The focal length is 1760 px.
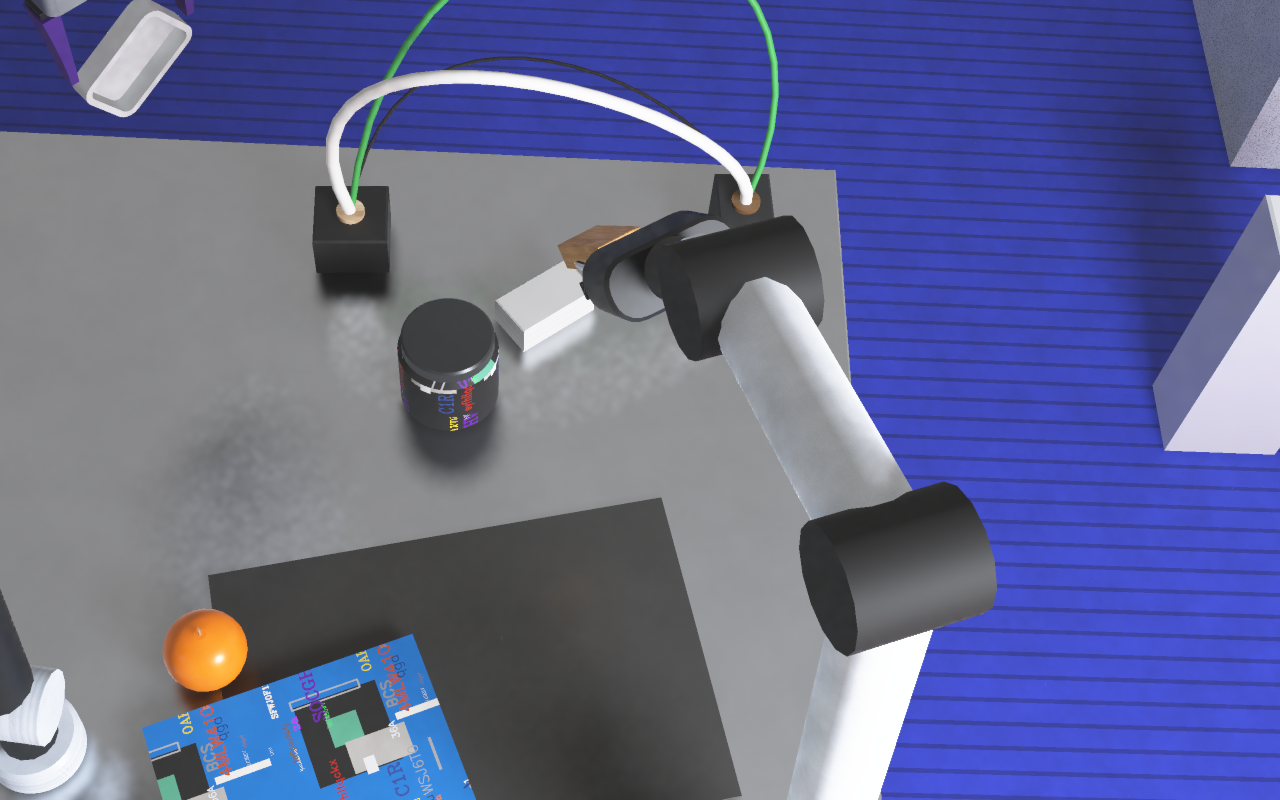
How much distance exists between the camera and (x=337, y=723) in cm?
142.3

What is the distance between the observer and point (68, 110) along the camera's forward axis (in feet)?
9.388

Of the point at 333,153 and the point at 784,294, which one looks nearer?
the point at 784,294

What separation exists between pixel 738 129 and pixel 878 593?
7.027 feet

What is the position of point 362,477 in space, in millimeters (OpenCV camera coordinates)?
(-247, 69, 1568)

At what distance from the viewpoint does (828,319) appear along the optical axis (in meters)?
1.694

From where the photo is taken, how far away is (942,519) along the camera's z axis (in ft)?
2.910

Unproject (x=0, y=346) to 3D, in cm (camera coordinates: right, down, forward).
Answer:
(-58.6, -4.9, 161.3)

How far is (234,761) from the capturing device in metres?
1.400

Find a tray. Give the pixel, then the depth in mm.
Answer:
[132,57], 1418 mm

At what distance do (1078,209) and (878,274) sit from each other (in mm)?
375

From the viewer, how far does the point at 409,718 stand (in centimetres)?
142.9

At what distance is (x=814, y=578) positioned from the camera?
0.918 metres

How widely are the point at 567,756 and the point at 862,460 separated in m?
0.605

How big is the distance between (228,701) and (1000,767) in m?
1.281

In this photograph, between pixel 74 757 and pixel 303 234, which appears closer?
pixel 74 757

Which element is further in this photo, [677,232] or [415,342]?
[415,342]

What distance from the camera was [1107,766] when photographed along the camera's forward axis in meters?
2.389
